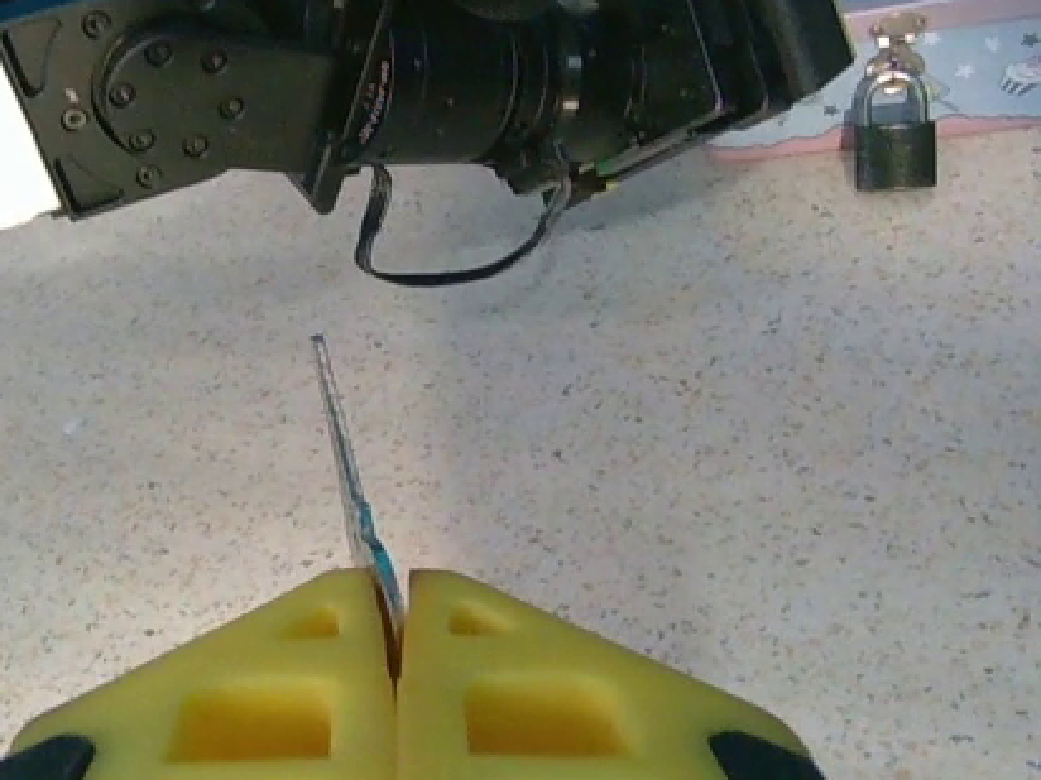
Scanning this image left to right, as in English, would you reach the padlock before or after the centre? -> After.
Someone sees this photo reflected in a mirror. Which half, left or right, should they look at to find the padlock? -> Left.
